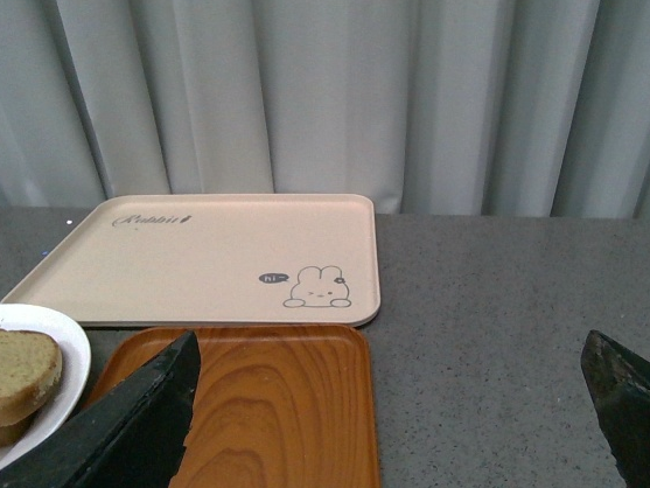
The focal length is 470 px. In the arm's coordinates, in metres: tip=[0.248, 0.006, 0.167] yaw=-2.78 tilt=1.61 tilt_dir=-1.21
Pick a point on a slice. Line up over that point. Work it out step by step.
Slice: pixel (14, 366)
Where the gripper would land: below the image
Gap right in the image ≈ -0.263 m
Gap up in the image ≈ 0.182 m
Image right, in the arm's axes = (cos(yaw), sin(yaw)) = (cos(-2.78), sin(-2.78)) = (-0.935, -0.354)
Image up, in the arm's axes = (-sin(yaw), cos(yaw)) = (0.354, -0.935)
Move = gap right × image right + gap up × image up = -0.263 × (-0.935, -0.354) + 0.182 × (0.354, -0.935) = (0.310, -0.077) m
Goal = tip + move = (0.248, 0.006) + (0.310, -0.077) = (0.558, -0.071) m
Length of the move = √(0.310² + (-0.077)²) = 0.319 m
Lined up already (within 0.02 m)? 0.319 ≥ 0.02, so no
